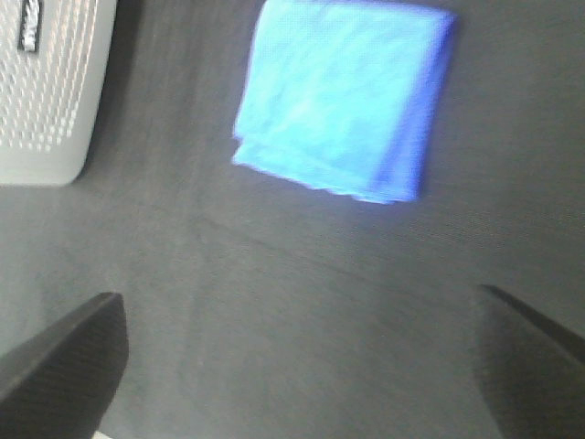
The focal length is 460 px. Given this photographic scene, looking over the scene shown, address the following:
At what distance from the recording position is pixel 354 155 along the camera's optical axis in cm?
36.6

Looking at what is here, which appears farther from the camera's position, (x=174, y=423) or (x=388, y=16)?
(x=174, y=423)

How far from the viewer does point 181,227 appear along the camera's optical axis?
0.470m

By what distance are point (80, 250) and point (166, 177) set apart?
0.491 feet

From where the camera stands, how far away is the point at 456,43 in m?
0.356

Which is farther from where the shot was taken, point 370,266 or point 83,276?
point 83,276

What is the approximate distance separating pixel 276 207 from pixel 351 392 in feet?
0.557

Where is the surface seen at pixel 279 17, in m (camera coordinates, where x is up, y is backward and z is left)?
(0.164, -0.407, 0.012)

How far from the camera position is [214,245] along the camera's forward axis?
45.0 centimetres

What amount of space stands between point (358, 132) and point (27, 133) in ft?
1.130

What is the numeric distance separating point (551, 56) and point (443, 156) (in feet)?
0.325

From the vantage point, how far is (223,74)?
0.455m

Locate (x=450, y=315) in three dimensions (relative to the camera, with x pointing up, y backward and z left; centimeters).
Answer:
(-8.4, -34.4, -11.8)

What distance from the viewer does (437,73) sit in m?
0.355

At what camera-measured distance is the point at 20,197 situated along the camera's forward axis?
591mm

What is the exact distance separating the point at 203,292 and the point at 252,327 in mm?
65

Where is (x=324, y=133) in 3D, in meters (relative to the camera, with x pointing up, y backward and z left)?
(0.059, -0.379, -0.026)

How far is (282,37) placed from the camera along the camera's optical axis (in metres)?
0.404

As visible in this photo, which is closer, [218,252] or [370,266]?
[370,266]

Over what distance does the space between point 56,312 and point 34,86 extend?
0.859ft

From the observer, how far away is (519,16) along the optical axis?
1.106ft
